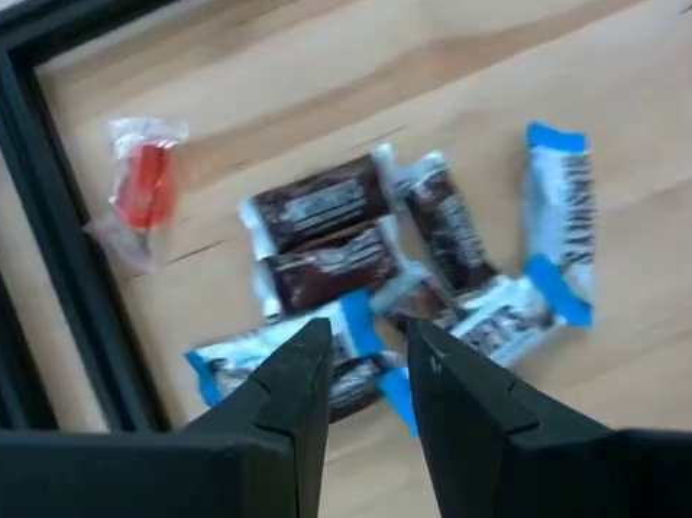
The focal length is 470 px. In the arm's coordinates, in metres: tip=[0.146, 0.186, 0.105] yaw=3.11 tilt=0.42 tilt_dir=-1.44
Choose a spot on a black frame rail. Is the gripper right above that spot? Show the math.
Black frame rail: at (38, 227)
Spot straight below the gripper: (371, 318)
Error right in the picture ≈ -0.158 m
Error up in the picture ≈ 0.043 m
Picture right, in the arm's axes = (cos(yaw), sin(yaw)) = (cos(3.11), sin(3.11)) = (-1.000, 0.032)
Picture up, in the arm's axes = (-sin(yaw), cos(yaw)) = (-0.032, -1.000)
Move = error right × picture right + error up × picture up = -0.158 × (-1.000, 0.032) + 0.043 × (-0.032, -1.000) = (0.157, -0.048) m
Goal = tip + move = (0.146, 0.186) + (0.157, -0.048) = (0.303, 0.138) m
Distance to move = √(0.157² + (-0.048)²) = 0.164 m
Lined up (within 0.02 m)? 0.164 ≥ 0.02, so no
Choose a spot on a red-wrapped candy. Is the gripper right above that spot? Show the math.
Red-wrapped candy: at (141, 185)
Spot straight below the gripper: (371, 318)
Error right in the picture ≈ -0.115 m
Error up in the picture ≈ 0.065 m
Picture right, in the arm's axes = (cos(yaw), sin(yaw)) = (cos(3.11), sin(3.11)) = (-1.000, 0.032)
Picture up, in the arm's axes = (-sin(yaw), cos(yaw)) = (-0.032, -1.000)
Move = error right × picture right + error up × picture up = -0.115 × (-1.000, 0.032) + 0.065 × (-0.032, -1.000) = (0.113, -0.069) m
Goal = tip + move = (0.146, 0.186) + (0.113, -0.069) = (0.259, 0.117) m
Distance to move = √(0.113² + (-0.069)²) = 0.132 m
Lined up (within 0.02 m)? 0.132 ≥ 0.02, so no
